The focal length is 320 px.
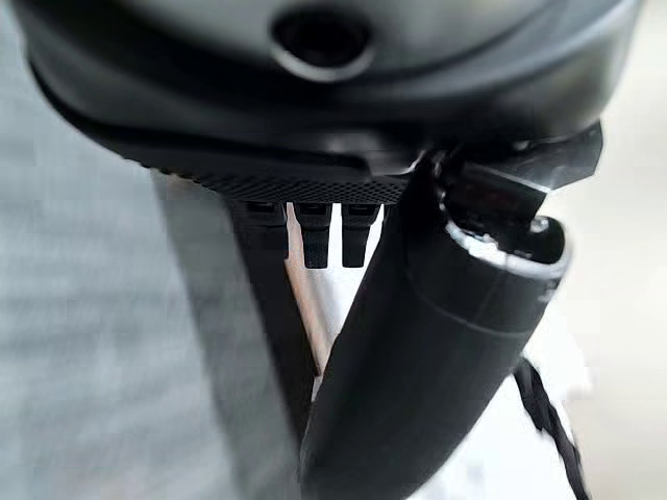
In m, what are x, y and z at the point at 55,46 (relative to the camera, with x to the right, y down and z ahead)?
(-0.041, -0.030, 0.043)

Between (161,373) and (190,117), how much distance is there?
0.781m

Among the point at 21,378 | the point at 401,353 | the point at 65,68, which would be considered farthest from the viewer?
the point at 21,378

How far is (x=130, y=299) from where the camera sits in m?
0.683

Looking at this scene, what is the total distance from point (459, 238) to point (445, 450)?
54 millimetres

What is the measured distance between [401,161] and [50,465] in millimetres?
730

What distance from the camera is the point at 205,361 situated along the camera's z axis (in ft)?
2.566

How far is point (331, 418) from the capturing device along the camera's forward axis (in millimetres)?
84

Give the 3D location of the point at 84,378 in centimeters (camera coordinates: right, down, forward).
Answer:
(-47.8, 21.2, 57.1)

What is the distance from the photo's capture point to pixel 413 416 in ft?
0.234

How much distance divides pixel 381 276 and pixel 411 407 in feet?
0.100

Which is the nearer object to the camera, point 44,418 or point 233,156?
point 233,156

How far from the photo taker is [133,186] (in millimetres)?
777

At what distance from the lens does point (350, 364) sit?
77 mm

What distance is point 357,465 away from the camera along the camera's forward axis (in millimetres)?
81

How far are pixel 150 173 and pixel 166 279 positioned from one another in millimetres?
292

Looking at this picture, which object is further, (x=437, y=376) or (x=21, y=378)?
(x=21, y=378)

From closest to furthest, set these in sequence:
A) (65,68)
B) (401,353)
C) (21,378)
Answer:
(65,68), (401,353), (21,378)

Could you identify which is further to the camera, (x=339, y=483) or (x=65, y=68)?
(x=339, y=483)

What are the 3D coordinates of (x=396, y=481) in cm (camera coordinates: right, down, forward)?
(1.2, 5.6, 8.1)

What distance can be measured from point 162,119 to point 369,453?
84 millimetres

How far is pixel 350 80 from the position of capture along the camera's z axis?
49mm

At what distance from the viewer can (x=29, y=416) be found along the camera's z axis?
49.1 centimetres
